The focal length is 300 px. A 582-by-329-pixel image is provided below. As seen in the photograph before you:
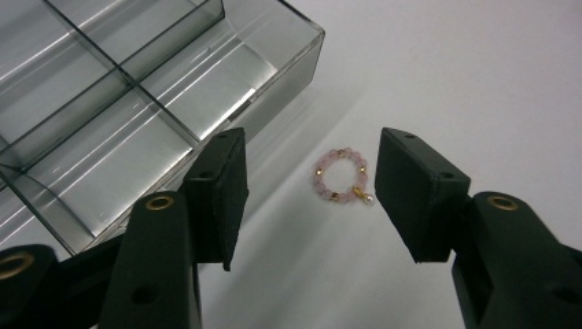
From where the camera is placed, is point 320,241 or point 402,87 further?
point 402,87

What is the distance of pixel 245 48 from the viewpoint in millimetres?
163

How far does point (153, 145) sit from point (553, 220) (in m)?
0.201

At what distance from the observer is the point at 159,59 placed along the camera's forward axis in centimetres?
14.8

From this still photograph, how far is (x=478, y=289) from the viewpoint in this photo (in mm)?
65

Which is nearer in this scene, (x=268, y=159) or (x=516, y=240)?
(x=516, y=240)

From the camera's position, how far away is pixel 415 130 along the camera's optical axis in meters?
0.157

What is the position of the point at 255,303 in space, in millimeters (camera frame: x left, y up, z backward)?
(15, -59, -127)

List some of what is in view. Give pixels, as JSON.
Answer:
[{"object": "bead ring", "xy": [341, 176]}]

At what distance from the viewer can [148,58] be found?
14.2 centimetres

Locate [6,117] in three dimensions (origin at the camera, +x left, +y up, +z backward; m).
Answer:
(0.138, 0.023, -0.143)

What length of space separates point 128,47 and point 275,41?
0.082 m

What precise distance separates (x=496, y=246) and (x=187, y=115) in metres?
0.136

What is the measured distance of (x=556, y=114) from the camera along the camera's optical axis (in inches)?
6.55

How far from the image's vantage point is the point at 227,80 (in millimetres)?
157

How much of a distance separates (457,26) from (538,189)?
0.346ft

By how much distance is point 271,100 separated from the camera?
0.124 m

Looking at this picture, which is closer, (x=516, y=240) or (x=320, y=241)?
(x=516, y=240)
